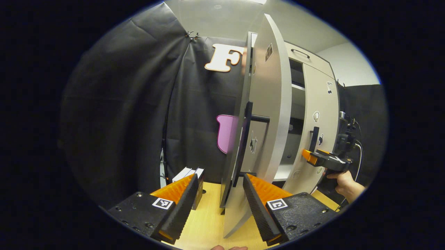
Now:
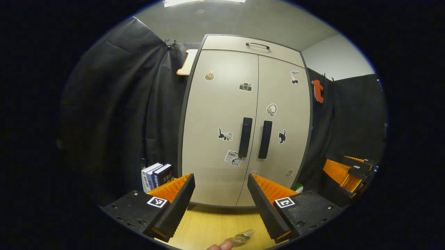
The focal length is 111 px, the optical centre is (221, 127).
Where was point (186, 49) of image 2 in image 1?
[213, 43]
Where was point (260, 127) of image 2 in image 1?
[308, 132]
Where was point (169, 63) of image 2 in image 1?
[193, 56]
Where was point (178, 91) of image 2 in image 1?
[206, 88]
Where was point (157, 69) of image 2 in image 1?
[180, 61]
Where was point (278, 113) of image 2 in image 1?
[320, 120]
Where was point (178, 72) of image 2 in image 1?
[206, 67]
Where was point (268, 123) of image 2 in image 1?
[315, 129]
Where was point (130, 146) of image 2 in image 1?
[148, 149]
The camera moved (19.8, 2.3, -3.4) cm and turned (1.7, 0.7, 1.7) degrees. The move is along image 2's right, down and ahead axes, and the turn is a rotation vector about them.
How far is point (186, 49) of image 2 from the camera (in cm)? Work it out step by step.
Match in image 1: (213, 43)
Lens distortion: too large to triangulate
Depth ≈ 71.6 cm
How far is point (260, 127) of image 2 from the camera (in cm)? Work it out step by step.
Match in image 1: (308, 132)
Lens distortion: too large to triangulate
Depth ≈ 37.7 cm
